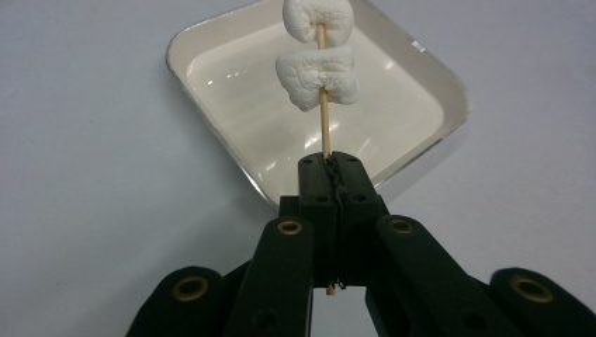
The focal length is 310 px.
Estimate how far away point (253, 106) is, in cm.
19.3
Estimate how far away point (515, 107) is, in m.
0.221
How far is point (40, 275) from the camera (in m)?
0.138
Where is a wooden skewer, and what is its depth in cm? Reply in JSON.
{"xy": [319, 31], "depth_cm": 10.3}
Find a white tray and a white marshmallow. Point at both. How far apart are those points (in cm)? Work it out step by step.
White tray: at (411, 108), depth ≈ 20.5 cm
White marshmallow: at (301, 17), depth ≈ 10.1 cm
Offset across the image ≈ 7.6 cm
Depth offset = 20.5 − 10.1 = 10.4 cm
Straight-line distance = √(offset across the image² + depth offset²) = √(7.6² + 10.4²) = 12.9 cm
